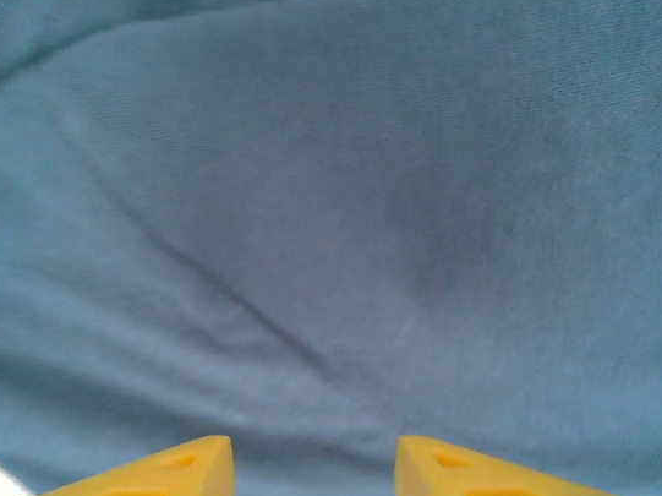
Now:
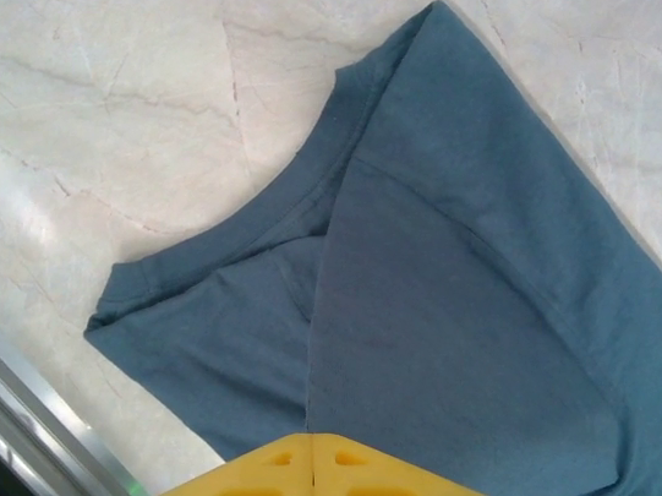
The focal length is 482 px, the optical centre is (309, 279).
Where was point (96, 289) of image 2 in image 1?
out of view
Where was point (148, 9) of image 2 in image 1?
out of view
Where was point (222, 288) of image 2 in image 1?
out of view
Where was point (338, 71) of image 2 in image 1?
out of view
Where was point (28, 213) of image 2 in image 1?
out of view
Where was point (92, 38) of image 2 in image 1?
out of view
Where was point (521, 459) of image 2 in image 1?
out of view
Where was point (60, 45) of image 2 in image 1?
out of view
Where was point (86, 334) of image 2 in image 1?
out of view
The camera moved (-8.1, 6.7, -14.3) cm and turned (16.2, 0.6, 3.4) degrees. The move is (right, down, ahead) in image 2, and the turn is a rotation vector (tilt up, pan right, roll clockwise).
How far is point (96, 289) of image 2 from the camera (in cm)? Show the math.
In image 1: out of view, so can't triangulate
Depth by eye ≈ 26.1 cm
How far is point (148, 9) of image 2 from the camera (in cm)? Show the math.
In image 1: out of view, so can't triangulate
Depth by eye ≈ 25.1 cm
